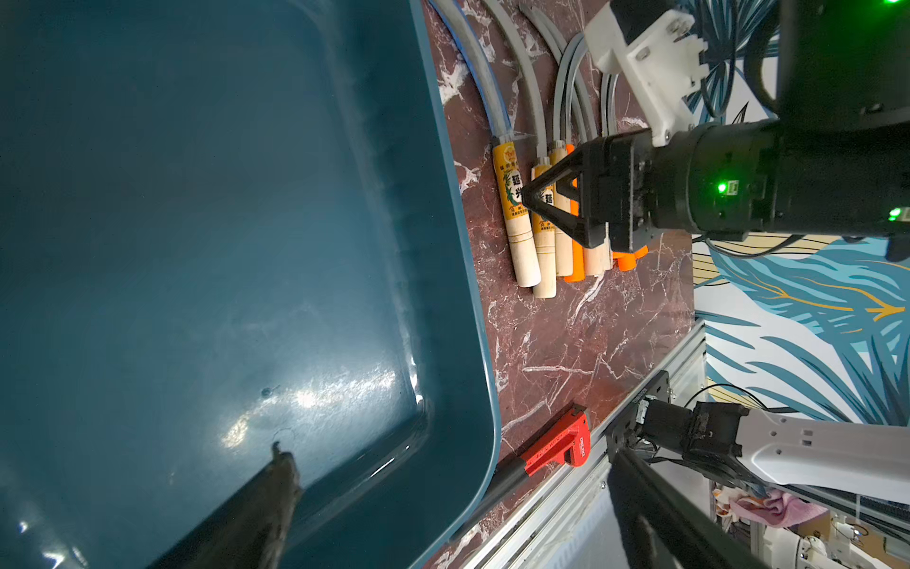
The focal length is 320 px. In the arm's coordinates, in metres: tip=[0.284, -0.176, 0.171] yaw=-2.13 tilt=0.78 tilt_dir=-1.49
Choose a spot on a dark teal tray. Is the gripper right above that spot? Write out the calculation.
Dark teal tray: at (238, 285)
Going straight down, the gripper lands at: (316, 359)
Offset right in the image ~ -0.041 m
Offset up in the image ~ 0.047 m
Image right, in the arm's axes = (cos(yaw), sin(yaw)) = (cos(-2.13), sin(-2.13)) = (-0.531, -0.848)
Image up, in the arm's axes = (-sin(yaw), cos(yaw)) = (0.848, -0.531)
Move = offset right * image right + offset up * image up = -0.041 * (-0.531, -0.848) + 0.047 * (0.848, -0.531) = (0.062, 0.010) m
Target = tip + move = (0.284, -0.176) + (0.062, 0.010) = (0.346, -0.166) m
Length of the move = sqrt(0.062**2 + 0.010**2) = 0.063 m
Lined up (within 0.02 m)? 0.063 >= 0.02, so no
